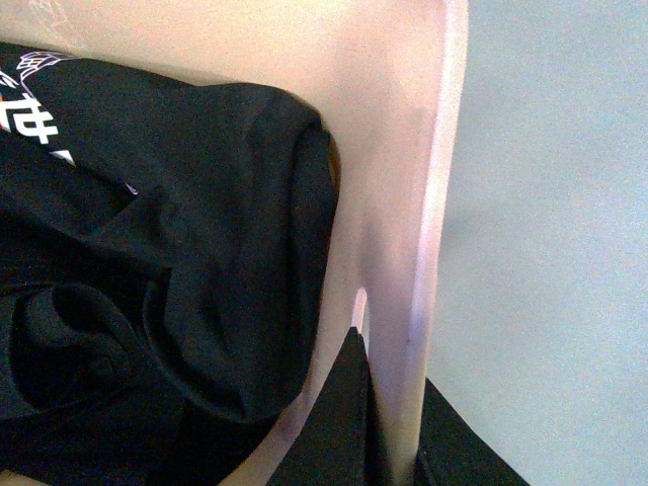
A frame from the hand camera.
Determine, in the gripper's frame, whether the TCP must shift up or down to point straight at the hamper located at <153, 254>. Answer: down
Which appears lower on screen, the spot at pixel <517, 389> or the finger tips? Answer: the spot at pixel <517, 389>
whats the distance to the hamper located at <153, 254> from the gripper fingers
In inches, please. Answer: 6.1
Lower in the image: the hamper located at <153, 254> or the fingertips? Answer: the fingertips
